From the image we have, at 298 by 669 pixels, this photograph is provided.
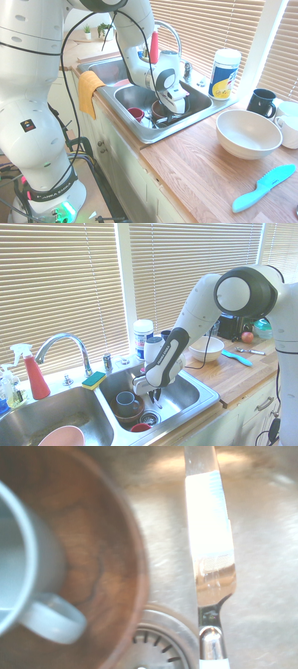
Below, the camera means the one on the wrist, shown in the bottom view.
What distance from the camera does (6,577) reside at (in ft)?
0.697

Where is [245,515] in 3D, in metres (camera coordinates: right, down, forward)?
(0.083, -0.034, 0.247)

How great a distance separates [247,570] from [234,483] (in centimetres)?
7.8

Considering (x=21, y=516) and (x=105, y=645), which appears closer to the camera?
(x=21, y=516)

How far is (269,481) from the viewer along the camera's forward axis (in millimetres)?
252

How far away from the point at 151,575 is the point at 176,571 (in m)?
0.022

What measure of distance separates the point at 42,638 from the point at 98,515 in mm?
104

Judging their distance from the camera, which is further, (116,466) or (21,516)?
(116,466)

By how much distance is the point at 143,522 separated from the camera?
0.805 feet

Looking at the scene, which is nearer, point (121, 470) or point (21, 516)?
point (21, 516)

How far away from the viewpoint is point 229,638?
24.0 centimetres

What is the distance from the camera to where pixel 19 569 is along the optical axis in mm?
213

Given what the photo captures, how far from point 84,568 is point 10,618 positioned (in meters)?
0.088

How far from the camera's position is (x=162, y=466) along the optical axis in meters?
0.248

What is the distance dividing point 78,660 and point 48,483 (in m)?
0.134

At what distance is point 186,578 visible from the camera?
243 millimetres

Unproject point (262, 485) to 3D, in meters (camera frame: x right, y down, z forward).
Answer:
(0.099, -0.061, 0.249)

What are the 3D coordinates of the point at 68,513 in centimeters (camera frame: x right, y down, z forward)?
(-6.4, -3.3, 22.3)

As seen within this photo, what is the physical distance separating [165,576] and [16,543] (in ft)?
0.394

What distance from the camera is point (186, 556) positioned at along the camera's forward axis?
244 mm

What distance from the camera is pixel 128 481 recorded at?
24.7 cm
